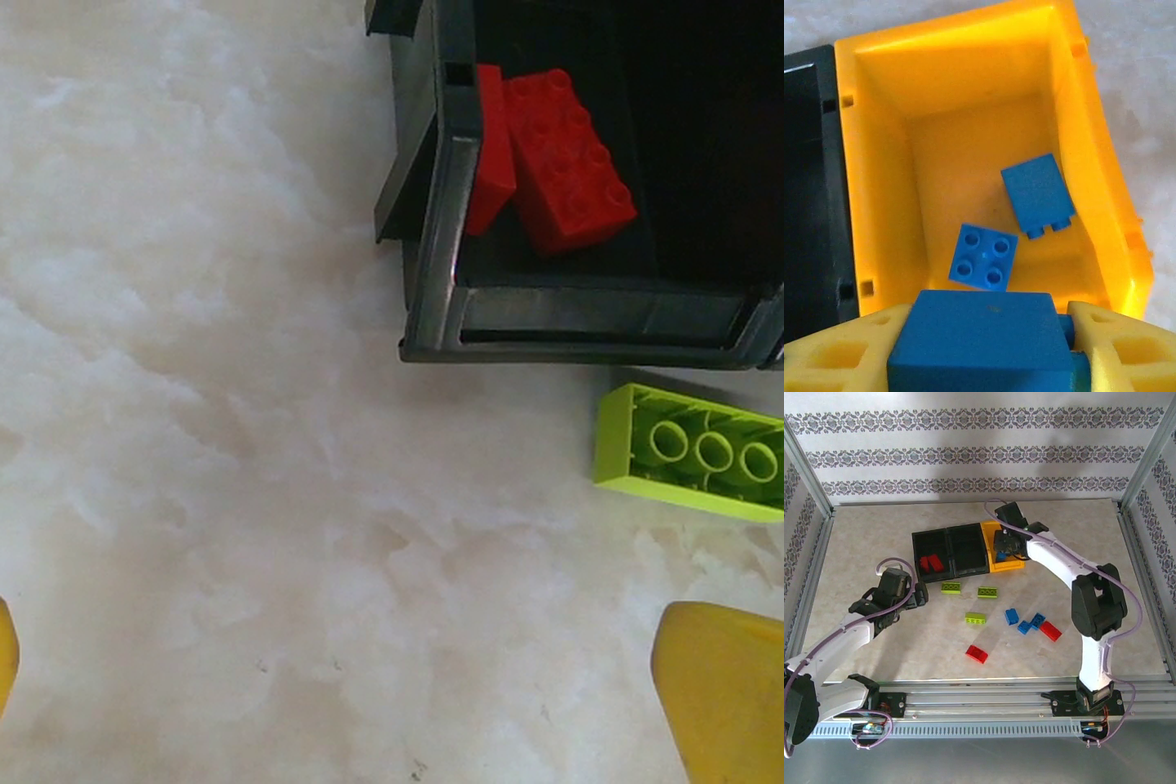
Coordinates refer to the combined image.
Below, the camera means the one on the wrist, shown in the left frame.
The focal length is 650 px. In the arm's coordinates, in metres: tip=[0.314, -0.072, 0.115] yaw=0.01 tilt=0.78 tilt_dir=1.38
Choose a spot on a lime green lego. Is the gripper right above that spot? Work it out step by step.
Lime green lego: at (703, 449)
Where the gripper would land: (264, 613)
Offset right in the image ~ 0.141 m
Offset up in the image ~ 0.052 m
Image right, in the arm's axes = (cos(yaw), sin(yaw)) = (cos(0.01), sin(0.01)) = (1.000, 0.010)
Image up, in the arm's axes = (-sin(yaw), cos(yaw)) = (-0.010, 1.000)
Move = offset right * image right + offset up * image up = 0.141 * (1.000, 0.010) + 0.052 * (-0.010, 1.000) = (0.140, 0.053) m
Goal = tip + move = (0.314, -0.072) + (0.140, 0.053) = (0.454, -0.019) m
Distance to move = sqrt(0.140**2 + 0.053**2) = 0.150 m
Lined up (within 0.02 m)? 0.150 >= 0.02, so no
